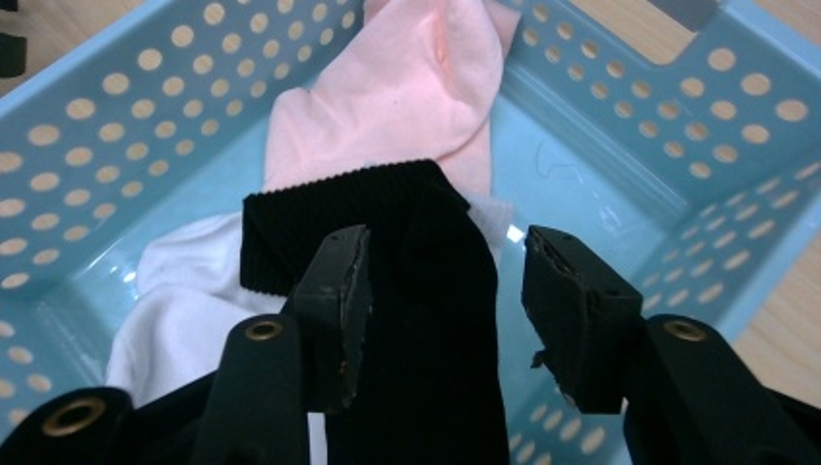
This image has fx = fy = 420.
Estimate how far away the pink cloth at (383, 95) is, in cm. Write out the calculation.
Actual size ≈ 10.5 cm
Edge pixels: (282, 95), (493, 96)
Size in pixels = √((493 - 282)² + (96 - 95)²) = 211 px
Depth = focal length × actual size / size in pixels = 420 × 10.5 / 211 = 20.9 cm
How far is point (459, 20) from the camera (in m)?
0.202
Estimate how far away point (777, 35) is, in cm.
14.2
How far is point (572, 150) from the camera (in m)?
0.218
